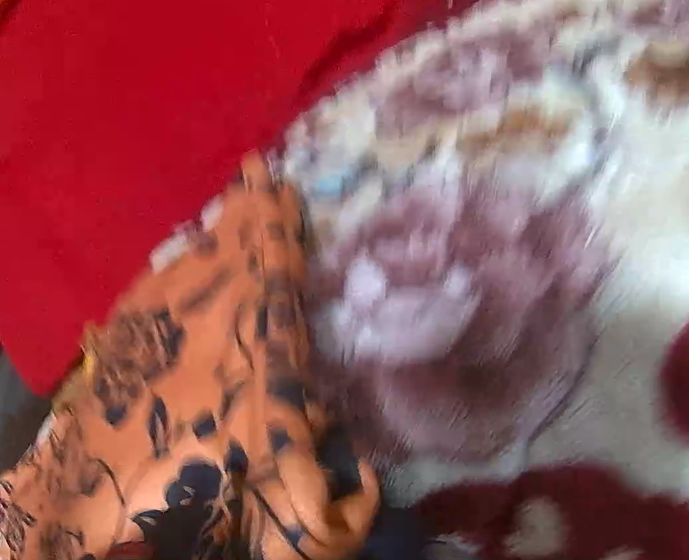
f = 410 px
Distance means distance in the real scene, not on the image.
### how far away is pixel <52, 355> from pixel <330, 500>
That's roughly 636 millimetres.

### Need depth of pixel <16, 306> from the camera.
The depth is 508 millimetres.

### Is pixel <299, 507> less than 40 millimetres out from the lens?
No.

